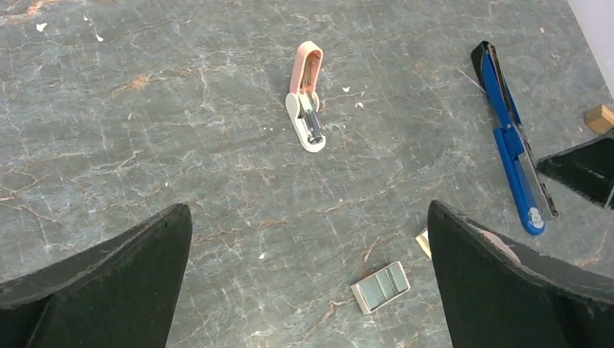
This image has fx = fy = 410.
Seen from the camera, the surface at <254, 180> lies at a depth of 15.8 in.
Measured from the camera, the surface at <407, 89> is 21.0 in away.
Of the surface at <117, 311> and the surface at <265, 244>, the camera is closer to the surface at <117, 311>.
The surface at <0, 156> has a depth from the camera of 12.6 in.
